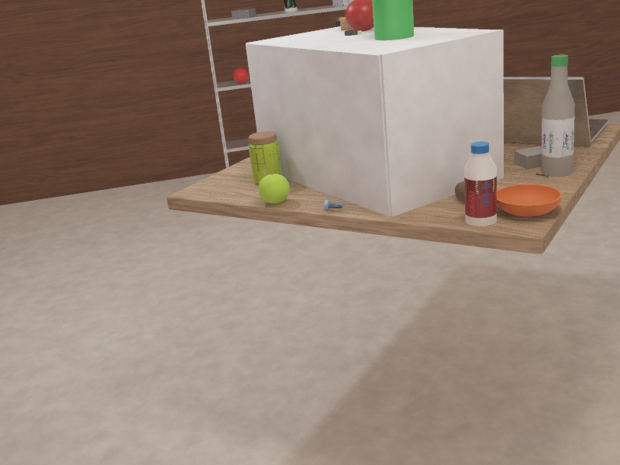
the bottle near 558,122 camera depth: 4.5 ft
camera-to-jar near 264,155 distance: 5.0 ft
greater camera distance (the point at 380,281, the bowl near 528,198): The point at 380,281
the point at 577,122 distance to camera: 5.1 ft
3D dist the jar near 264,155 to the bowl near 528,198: 1.8 ft
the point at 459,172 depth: 4.5 ft
